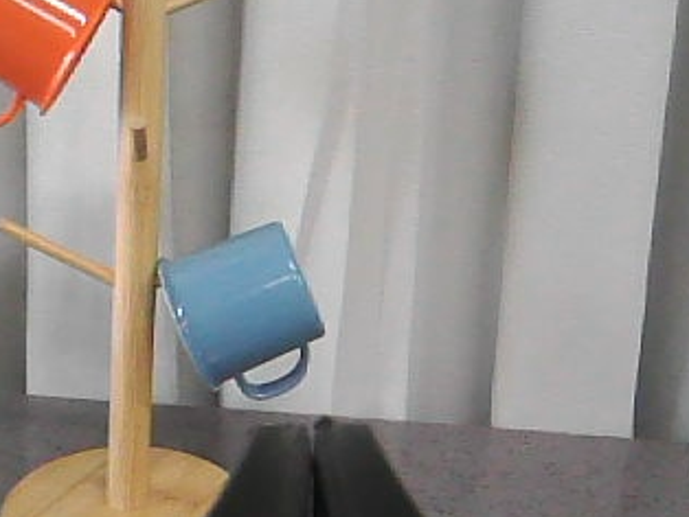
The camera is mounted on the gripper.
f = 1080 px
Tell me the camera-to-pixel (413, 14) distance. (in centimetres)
65.7
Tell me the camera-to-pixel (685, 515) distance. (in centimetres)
64.8
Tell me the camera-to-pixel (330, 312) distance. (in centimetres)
71.1
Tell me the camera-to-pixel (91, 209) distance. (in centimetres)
69.4
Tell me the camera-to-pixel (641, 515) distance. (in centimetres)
64.3
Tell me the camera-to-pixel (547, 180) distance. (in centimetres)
68.5
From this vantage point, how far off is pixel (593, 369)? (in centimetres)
72.3
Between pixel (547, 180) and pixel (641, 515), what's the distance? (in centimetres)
20.9
